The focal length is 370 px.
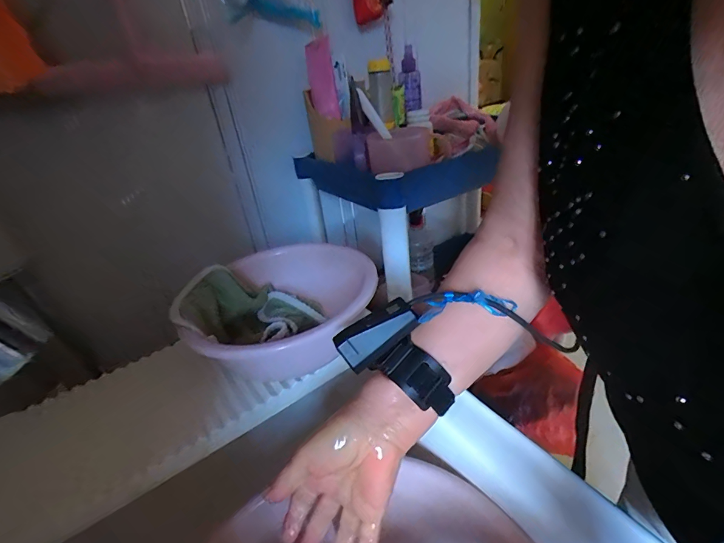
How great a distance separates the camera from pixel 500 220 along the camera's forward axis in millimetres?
320

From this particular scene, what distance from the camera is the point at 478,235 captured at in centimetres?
33.5

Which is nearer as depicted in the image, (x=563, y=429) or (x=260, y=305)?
(x=260, y=305)

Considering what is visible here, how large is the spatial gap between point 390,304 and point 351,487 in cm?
15.5

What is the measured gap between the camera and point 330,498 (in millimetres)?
333

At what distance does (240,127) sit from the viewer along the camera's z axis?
0.669 metres

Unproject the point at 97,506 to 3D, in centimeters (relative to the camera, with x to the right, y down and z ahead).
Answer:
(-22.6, 20.1, 31.8)

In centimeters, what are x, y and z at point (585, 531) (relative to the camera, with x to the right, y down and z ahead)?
(15.8, 18.3, 26.3)

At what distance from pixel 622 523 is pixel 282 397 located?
30.1 cm

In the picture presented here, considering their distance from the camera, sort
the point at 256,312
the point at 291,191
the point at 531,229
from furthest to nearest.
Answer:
the point at 291,191, the point at 256,312, the point at 531,229

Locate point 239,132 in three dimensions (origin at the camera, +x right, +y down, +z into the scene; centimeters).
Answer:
(-22.1, -25.0, 67.0)

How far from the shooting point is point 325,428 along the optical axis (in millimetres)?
300

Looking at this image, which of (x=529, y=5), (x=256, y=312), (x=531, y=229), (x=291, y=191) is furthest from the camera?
(x=291, y=191)

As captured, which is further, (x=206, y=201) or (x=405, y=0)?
(x=206, y=201)

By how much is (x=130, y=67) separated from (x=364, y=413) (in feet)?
2.173

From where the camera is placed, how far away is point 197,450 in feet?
1.171

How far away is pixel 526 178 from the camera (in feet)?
0.902

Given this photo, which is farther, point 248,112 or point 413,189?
point 248,112

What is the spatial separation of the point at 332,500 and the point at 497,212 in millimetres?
292

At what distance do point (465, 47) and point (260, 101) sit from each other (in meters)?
0.463

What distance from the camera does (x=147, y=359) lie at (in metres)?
0.486

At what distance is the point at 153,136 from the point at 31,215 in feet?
1.011

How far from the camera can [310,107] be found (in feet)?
2.042
